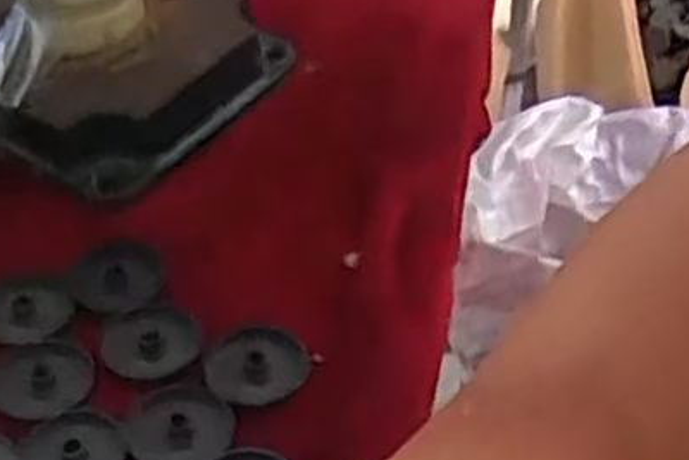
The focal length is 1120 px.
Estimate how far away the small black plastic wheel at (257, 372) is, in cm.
36.7
